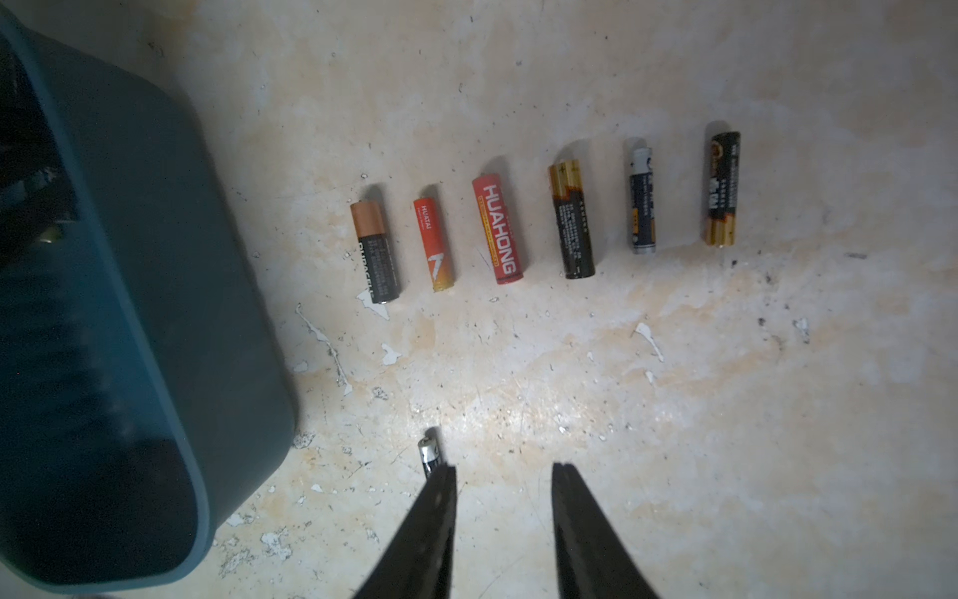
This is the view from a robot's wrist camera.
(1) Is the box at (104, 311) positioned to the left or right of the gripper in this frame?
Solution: Left
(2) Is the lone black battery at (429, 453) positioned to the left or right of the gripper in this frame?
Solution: Left
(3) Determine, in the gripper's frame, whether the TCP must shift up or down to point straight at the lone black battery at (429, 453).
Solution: Down
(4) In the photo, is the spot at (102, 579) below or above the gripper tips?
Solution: Below
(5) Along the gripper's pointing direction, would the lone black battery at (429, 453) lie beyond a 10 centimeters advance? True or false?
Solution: False
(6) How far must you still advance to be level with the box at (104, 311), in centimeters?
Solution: Approximately 12.7 centimeters
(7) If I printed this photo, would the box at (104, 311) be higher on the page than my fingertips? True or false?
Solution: True
